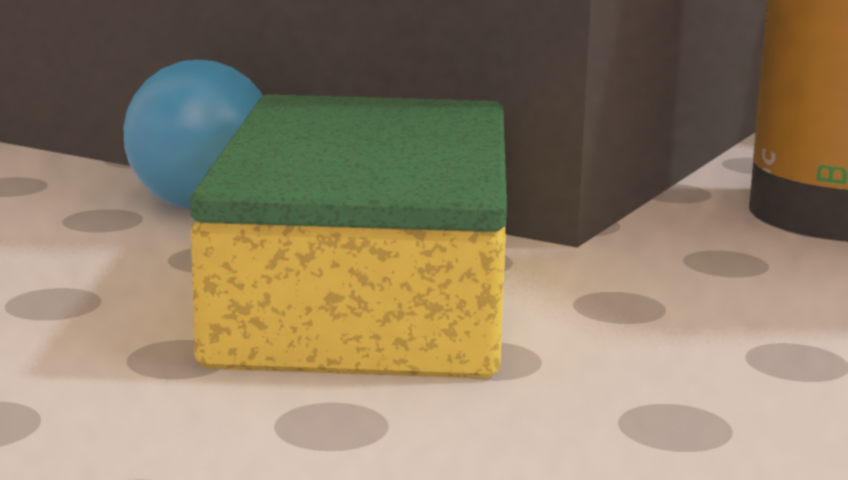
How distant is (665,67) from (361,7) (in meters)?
0.09

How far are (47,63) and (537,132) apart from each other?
0.17 m

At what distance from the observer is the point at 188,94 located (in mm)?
400

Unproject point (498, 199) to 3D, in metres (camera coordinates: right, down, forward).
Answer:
(0.015, -0.008, 0.300)

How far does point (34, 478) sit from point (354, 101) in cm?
15.6

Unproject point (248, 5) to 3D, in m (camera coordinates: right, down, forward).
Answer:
(-0.051, -0.069, 0.429)

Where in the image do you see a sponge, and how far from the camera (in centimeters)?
[354, 239], 29.9 centimeters

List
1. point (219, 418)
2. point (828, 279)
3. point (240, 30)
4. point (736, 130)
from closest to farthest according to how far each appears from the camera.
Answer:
1. point (219, 418)
2. point (828, 279)
3. point (240, 30)
4. point (736, 130)

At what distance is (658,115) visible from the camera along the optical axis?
1.430 ft

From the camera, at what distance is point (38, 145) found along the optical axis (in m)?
0.49

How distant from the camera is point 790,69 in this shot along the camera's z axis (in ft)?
1.33

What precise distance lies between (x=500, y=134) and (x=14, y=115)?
0.673 ft

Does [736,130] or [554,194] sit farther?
[736,130]

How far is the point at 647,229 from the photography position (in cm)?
41.4

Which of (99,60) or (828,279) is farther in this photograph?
(99,60)

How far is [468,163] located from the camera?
0.33m

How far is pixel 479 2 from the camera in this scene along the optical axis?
0.39m

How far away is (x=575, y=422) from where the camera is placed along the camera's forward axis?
0.950 feet
